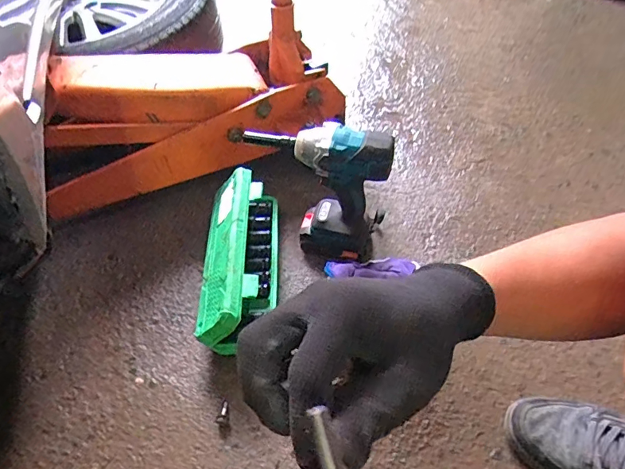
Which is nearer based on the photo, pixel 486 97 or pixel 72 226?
pixel 72 226

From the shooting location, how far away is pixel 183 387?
624mm

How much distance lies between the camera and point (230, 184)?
72.4 centimetres

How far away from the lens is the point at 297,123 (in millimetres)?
812

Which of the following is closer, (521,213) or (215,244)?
(215,244)

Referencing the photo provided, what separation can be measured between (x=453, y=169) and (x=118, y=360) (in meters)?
0.67

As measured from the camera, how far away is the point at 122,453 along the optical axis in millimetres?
577

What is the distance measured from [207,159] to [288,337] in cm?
63.7

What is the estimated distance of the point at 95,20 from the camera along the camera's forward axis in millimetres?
913

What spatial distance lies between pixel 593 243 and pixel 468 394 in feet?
1.14

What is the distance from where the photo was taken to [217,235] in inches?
27.11

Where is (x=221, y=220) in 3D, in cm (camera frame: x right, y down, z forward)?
(-14.3, -2.2, 70.0)

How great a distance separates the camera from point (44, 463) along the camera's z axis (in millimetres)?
576

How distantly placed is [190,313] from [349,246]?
270 mm

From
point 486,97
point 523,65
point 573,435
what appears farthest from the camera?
point 523,65

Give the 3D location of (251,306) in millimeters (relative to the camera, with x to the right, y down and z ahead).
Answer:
(-90, 106, 659)

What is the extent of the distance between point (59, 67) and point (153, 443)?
56.6 centimetres

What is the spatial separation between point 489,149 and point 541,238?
592 millimetres

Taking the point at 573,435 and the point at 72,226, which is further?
the point at 72,226

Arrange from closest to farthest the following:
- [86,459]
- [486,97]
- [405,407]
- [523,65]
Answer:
[405,407], [86,459], [486,97], [523,65]

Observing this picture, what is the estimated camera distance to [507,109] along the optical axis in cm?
95.7

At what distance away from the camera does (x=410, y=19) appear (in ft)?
3.97

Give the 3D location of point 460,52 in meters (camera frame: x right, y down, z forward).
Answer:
(0.377, -0.462, 1.132)
